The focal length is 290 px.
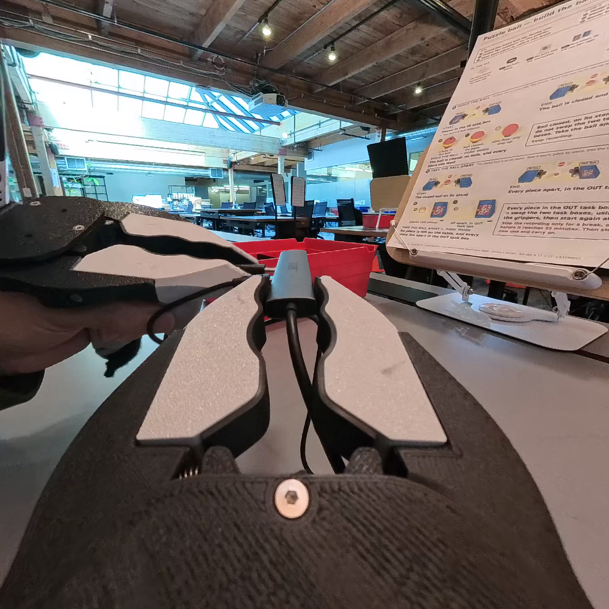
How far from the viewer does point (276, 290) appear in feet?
0.412

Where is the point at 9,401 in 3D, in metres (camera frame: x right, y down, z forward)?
(-0.191, 0.063, 0.179)

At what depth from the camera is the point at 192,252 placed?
0.180 metres

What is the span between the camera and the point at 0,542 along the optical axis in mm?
146

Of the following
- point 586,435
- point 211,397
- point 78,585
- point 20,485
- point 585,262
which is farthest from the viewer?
point 585,262

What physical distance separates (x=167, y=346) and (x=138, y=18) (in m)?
6.023

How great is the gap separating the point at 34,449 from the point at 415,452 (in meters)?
0.271

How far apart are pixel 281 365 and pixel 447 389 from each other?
0.260 metres

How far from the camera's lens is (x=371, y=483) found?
0.176ft

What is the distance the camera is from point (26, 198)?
11.771 feet

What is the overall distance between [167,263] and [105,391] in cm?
19.3

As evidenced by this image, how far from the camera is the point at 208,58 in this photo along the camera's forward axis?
4.607 meters

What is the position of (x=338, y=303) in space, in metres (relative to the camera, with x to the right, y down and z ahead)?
(0.012, 0.000, 0.108)

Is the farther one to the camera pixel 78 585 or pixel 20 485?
pixel 20 485

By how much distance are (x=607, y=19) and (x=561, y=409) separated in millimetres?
523

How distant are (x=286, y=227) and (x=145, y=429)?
3.864 metres

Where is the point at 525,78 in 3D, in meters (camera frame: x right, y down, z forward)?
(0.329, -0.340, 0.439)

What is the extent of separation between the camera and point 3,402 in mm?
175

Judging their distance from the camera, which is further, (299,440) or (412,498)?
(299,440)

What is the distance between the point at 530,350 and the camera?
0.377 metres

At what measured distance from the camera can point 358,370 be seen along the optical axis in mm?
81

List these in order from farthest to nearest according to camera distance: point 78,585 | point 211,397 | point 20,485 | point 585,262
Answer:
point 585,262 → point 20,485 → point 211,397 → point 78,585

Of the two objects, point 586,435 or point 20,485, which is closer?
point 20,485
